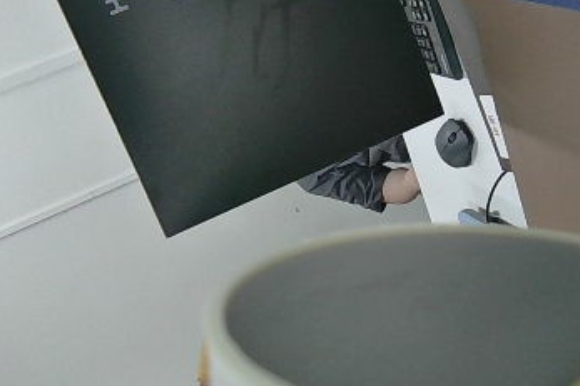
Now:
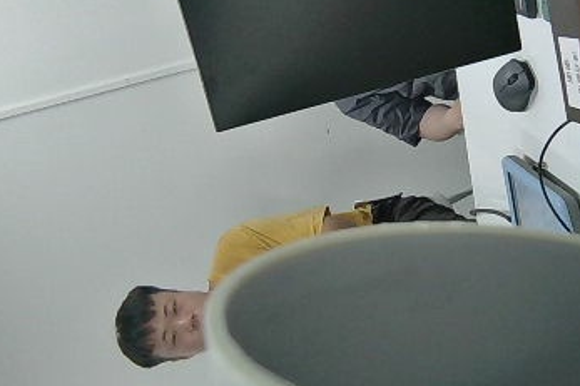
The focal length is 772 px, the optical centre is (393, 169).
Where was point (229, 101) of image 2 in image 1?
[175, 206]
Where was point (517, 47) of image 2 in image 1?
[439, 111]
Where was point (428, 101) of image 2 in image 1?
[387, 166]
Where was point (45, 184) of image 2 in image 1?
[22, 309]
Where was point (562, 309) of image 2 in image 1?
moved
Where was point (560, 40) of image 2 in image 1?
[481, 98]
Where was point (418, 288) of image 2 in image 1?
moved
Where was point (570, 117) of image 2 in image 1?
[504, 167]
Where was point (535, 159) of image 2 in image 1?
[485, 209]
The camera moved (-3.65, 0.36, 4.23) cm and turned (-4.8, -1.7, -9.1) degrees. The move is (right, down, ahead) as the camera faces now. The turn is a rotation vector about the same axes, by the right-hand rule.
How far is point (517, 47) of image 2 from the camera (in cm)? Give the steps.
Same point in image 1: (439, 111)
Lens distortion: small
Corrected for the turn = (439, 111) rotated by (4.8, 1.7, 9.1) degrees = (476, 55)
Disparity in x = 476 − 517 = -41 px
Pixels from centre = 476 − 393 = 83 px
Depth = (focal length × move right − pixels from centre × move ahead) ÷ disparity = (772 × (-3.65) − 83 × 4.23) ÷ (-41) = (-2817.8 − 351.09) ÷ (-41) = -3168.89 ÷ (-41) = 77.3 cm
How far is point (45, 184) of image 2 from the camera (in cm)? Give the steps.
Same point in image 1: (22, 309)
Lens distortion: small
Corrected for the turn = (22, 309) rotated by (4.8, 1.7, 9.1) degrees = (41, 185)
Disparity in x = 41 − 45 = -4 px, too small to triangulate
Depth by eye ≈ 257.0 cm
